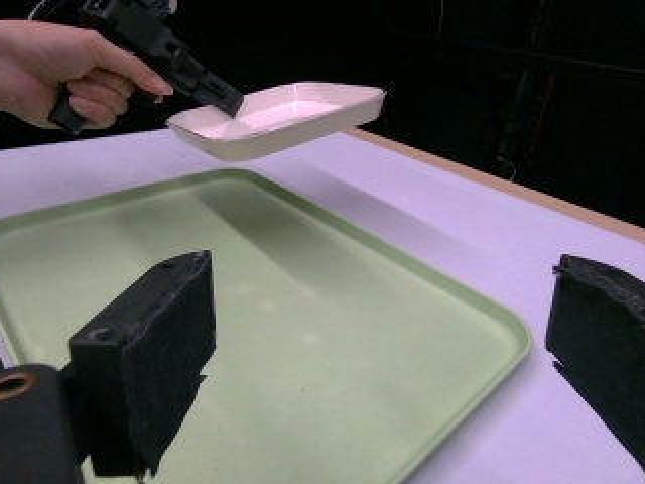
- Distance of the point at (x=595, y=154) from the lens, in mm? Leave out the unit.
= 1348
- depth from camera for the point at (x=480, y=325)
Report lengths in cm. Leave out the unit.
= 30.8
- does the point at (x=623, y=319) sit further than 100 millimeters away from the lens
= nope
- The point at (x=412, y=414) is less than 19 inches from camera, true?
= yep
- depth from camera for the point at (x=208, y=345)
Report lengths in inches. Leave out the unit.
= 3.6
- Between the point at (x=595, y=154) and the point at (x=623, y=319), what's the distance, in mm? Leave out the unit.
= 1540
